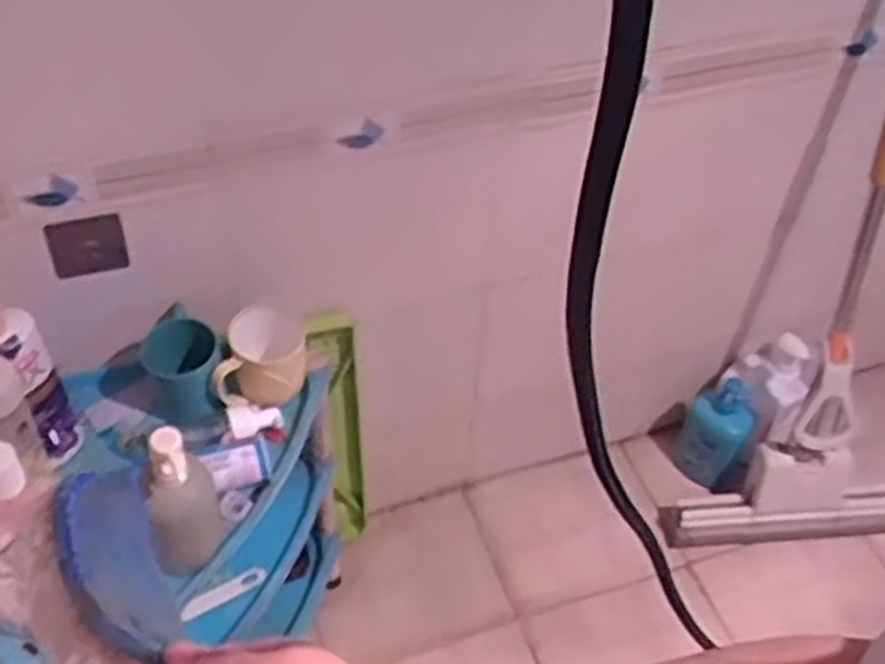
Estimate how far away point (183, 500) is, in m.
0.938
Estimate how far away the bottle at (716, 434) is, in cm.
163.8
